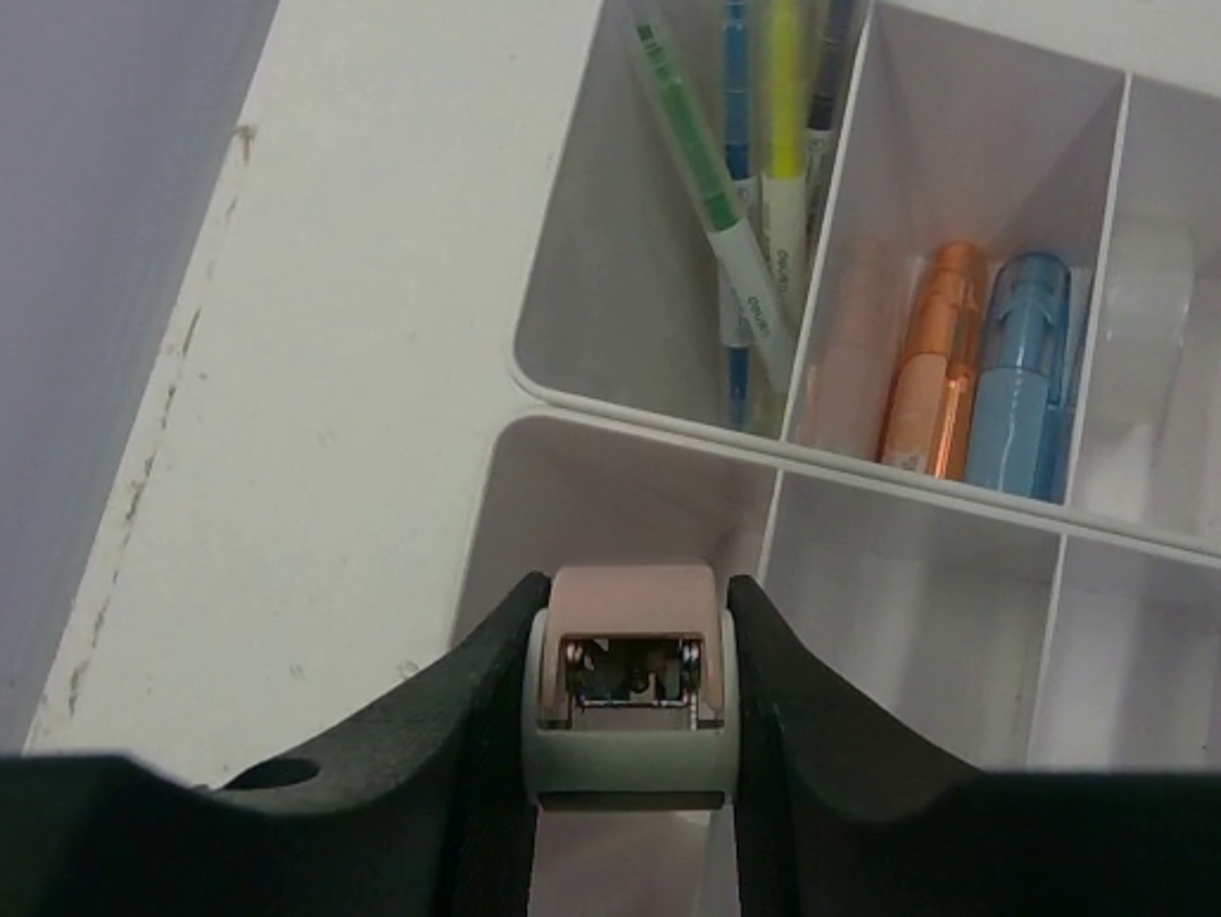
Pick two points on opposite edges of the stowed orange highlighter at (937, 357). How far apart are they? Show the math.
Real span ≈ 2.0 cm
Edge pixels: (903, 353), (976, 363)
Span in the image = sqrt((976 - 903)^2 + (363 - 353)^2) = 74 px
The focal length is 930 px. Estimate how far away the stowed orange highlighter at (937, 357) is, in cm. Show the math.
Depth = focal length * real span / span in the image = 930 * 2.0 / 74 = 25.1 cm
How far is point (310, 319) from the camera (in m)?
0.357
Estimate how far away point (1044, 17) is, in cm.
28.6
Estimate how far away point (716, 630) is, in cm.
12.0
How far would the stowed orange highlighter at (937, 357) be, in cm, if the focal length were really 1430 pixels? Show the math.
Depth = focal length * real span / span in the image = 1430 * 2.0 / 74 = 38.6 cm
